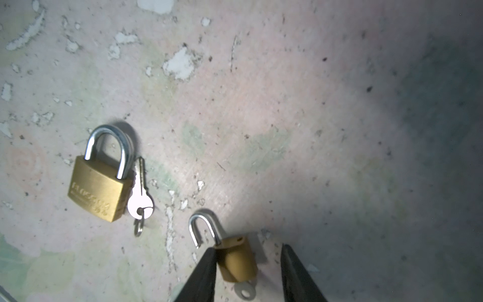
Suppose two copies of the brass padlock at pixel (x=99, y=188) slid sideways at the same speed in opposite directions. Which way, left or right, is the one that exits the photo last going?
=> right
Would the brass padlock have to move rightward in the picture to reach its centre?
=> yes
